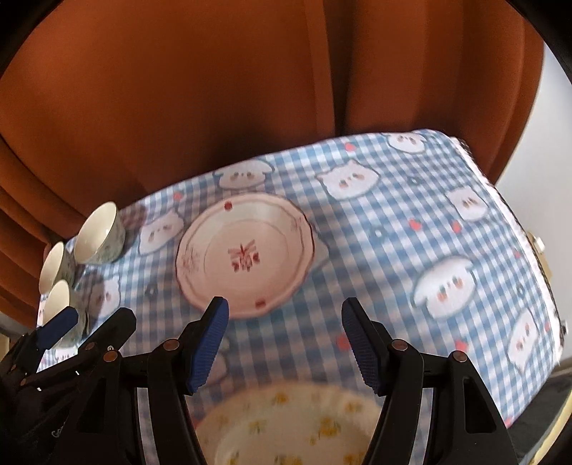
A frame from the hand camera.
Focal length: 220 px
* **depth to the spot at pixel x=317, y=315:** 9.5 inches.
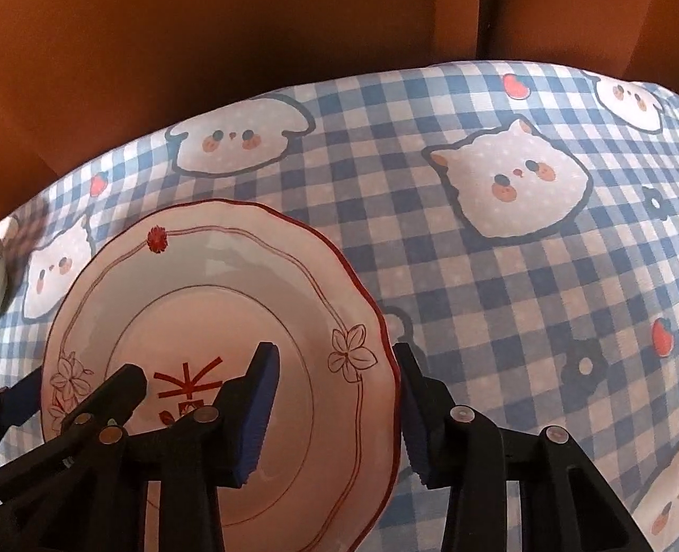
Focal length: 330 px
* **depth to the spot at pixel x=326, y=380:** 4.5 inches.
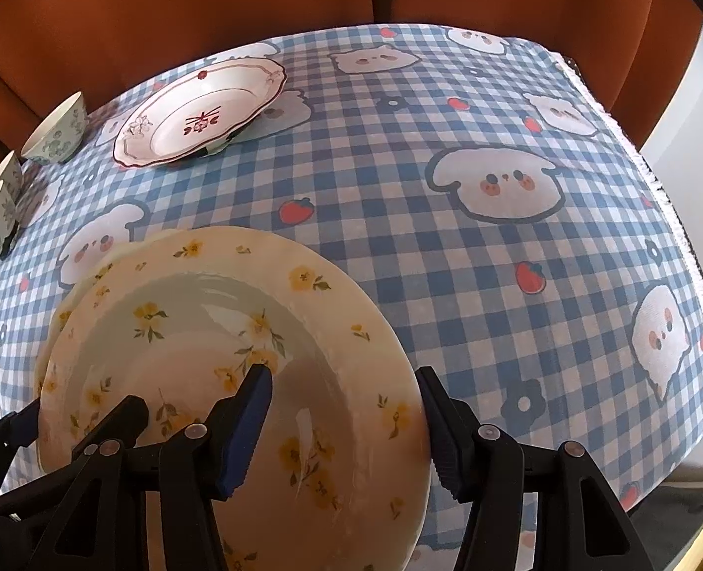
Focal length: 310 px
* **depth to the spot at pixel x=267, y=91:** 8.5 inches.
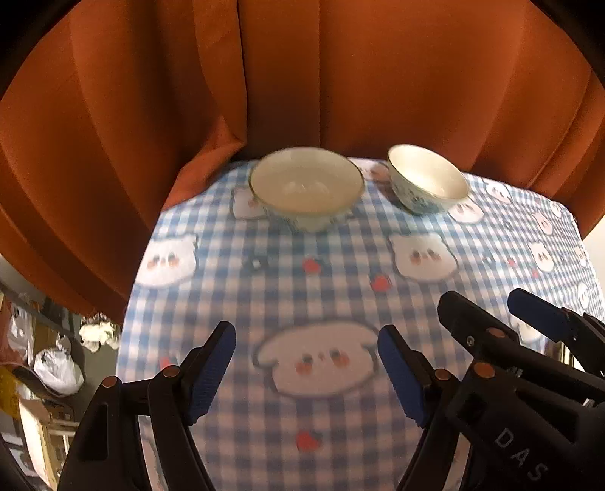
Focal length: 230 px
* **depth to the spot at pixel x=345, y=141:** 14.0 inches.
